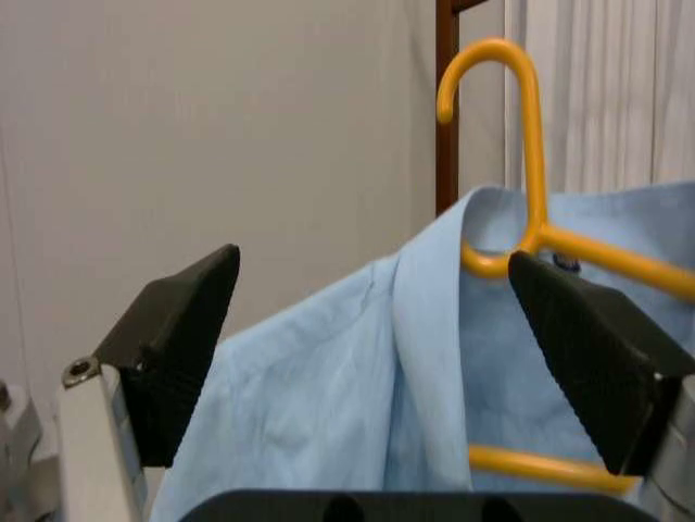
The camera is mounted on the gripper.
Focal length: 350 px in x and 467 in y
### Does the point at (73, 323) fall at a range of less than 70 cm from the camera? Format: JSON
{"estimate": true}

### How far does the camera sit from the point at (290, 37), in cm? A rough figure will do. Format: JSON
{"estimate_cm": 64}

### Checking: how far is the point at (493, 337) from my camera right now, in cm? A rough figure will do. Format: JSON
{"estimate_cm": 21}

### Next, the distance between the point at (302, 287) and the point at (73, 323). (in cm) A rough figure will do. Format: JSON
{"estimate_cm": 35}

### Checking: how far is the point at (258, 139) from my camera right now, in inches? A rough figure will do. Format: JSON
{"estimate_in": 24}

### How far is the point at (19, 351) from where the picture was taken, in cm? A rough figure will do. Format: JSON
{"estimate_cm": 45}

